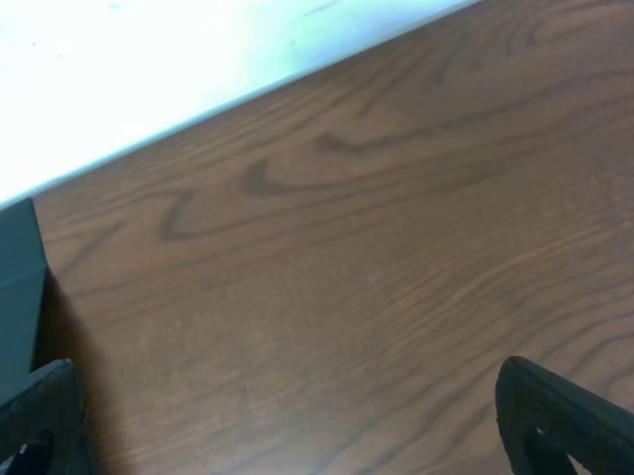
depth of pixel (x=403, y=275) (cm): 36
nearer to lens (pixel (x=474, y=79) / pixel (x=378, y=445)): pixel (x=378, y=445)
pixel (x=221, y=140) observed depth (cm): 41
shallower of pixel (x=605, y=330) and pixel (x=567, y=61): pixel (x=605, y=330)
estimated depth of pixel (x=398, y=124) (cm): 39
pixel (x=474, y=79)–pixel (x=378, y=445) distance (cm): 32
